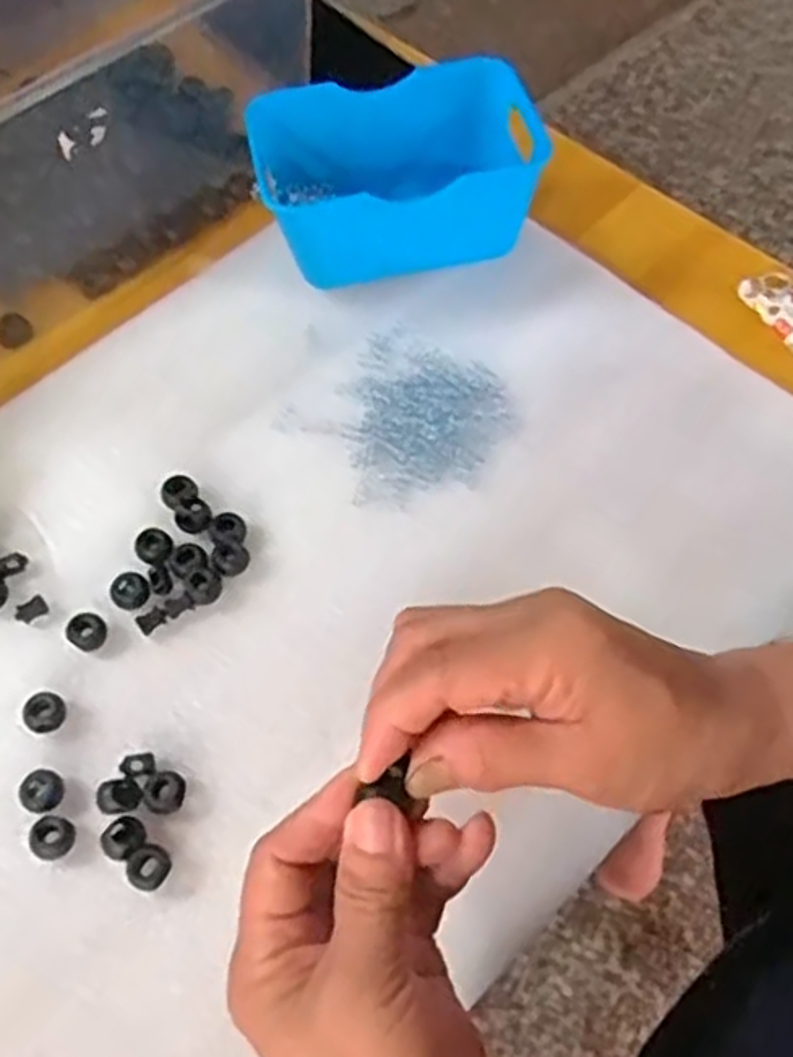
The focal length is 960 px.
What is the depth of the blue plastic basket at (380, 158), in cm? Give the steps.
Edges: (259, 197), (551, 143)
Real size ≈ 16.3 cm
Apparent size = sqrt((551 - 259)^2 + (197 - 143)^2) = 297 px
Depth = focal length * real size / apparent size = 960 * 16.3 / 297 = 52.7 cm
